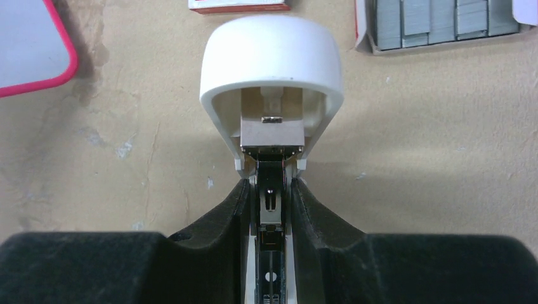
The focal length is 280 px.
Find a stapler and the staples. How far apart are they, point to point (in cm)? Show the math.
Stapler: at (273, 63), depth ≈ 7.6 cm
Staples: at (438, 19), depth ≈ 14.3 cm
Difference in the image plane ≈ 9.8 cm
Depth difference = 14.3 - 7.6 = 6.7 cm
Total distance = sqrt(difference in the image plane^2 + depth difference^2) = sqrt(9.8^2 + 6.7^2) = 11.9 cm
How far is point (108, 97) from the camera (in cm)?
23.4
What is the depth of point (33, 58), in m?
0.214
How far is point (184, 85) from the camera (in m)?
0.208
